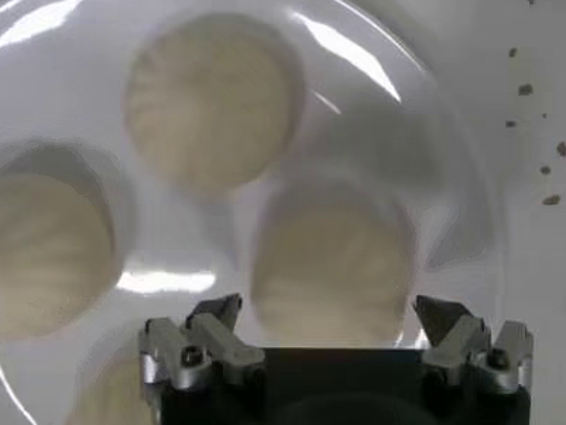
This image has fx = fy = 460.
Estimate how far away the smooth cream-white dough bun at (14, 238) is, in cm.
20.9
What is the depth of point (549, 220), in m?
0.27
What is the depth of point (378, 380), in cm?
14.5
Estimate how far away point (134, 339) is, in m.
0.25
